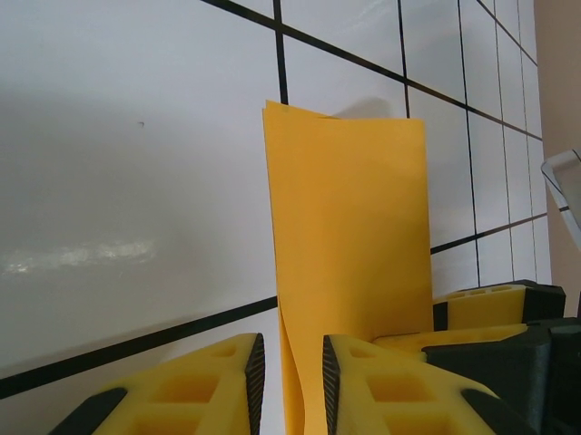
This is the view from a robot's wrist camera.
**Question:** What depth does the camera see the spot at (499, 70) at? I need it in inches. Leave out the unit.
**Answer:** 14

**Question:** Let me check the distance from the spot at (405, 71) to the paper at pixel (345, 227). I need it in inches. Leave out the unit.
**Answer:** 4

**Question:** The paper at pixel (345, 227) — depth? I need it in inches. Leave out the unit.
**Answer:** 6

**Question:** Let me know the depth of the spot at (31, 189). I need it in inches. Leave out the unit.
**Answer:** 3

**Question:** I'm trying to figure out how much farther back the spot at (349, 189) is than the spot at (107, 210). Any idea? I need it in inches. Leave out the unit.
**Answer:** 3

